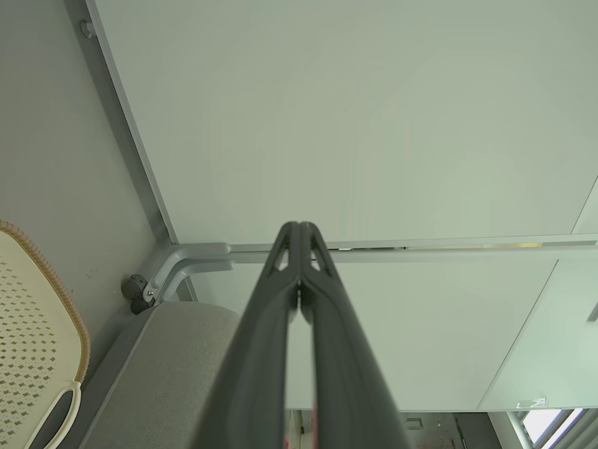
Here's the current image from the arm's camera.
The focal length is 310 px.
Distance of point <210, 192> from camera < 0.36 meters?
No.
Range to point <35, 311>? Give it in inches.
About 16.9 inches.
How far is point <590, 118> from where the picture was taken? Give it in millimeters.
The camera is 661 millimeters from point <590, 118>.
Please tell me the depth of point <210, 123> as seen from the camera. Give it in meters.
Looks like 0.707 meters.
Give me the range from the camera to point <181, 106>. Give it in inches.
27.0 inches, roughly.
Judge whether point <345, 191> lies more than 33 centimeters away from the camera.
Yes.
